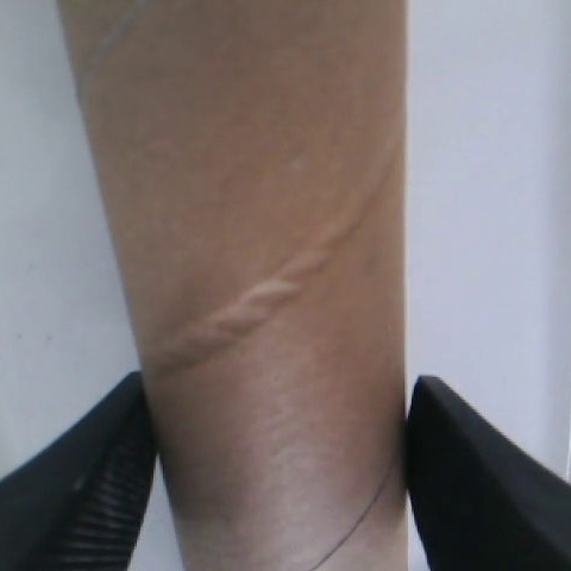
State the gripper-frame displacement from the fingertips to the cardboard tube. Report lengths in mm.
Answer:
left: 5mm, then up: 62mm, then back: 23mm
